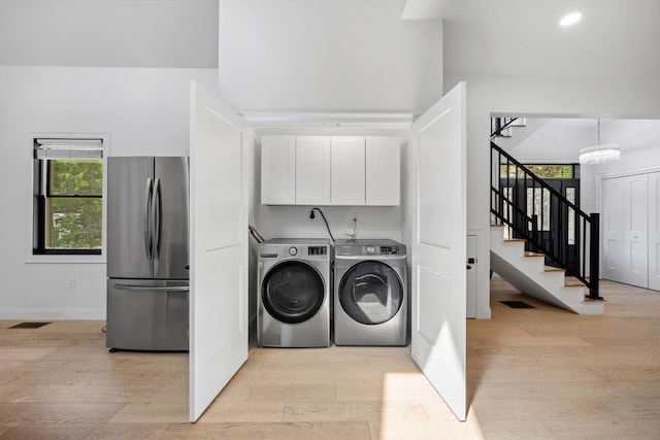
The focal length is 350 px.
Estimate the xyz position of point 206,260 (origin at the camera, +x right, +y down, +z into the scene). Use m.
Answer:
(-0.73, 0.24, 2.07)

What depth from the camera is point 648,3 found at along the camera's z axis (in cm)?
317

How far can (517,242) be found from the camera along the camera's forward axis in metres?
4.36

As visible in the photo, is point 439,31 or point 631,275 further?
point 631,275

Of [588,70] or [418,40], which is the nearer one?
[418,40]

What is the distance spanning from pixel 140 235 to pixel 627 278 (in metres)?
7.53

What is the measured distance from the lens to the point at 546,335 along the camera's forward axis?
3.42 m

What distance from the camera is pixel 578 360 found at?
281 cm

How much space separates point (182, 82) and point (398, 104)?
2379 millimetres

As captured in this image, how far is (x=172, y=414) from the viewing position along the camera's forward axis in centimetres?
203

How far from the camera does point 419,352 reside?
2682mm

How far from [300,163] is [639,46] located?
3726 millimetres

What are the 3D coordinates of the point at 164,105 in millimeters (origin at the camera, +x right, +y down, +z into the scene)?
(-1805, -1249, 3816)

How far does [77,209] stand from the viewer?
3.98 m

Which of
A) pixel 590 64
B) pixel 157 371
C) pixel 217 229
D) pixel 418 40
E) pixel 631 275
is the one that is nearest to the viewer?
pixel 217 229

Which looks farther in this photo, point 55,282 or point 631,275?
point 631,275

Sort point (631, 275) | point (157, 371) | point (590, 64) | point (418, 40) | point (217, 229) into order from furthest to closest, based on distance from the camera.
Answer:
point (631, 275) > point (590, 64) > point (418, 40) > point (157, 371) > point (217, 229)

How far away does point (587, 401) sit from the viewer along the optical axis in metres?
2.19

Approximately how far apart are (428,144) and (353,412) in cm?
183

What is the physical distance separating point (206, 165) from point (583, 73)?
4.24m

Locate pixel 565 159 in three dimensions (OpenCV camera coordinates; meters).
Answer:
(4.59, -1.18, 6.81)

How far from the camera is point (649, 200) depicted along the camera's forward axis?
5.66 meters

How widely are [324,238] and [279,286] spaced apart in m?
0.92
